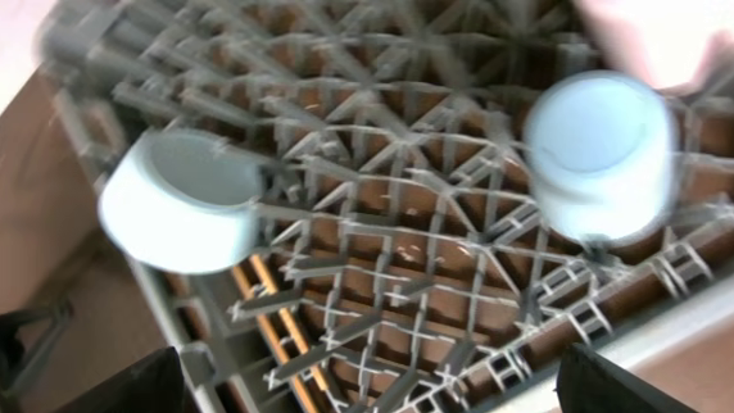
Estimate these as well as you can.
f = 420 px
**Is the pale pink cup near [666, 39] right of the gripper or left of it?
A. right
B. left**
A

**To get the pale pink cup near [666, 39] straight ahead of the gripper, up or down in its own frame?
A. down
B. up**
B

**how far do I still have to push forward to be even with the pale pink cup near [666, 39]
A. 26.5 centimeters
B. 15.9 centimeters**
B

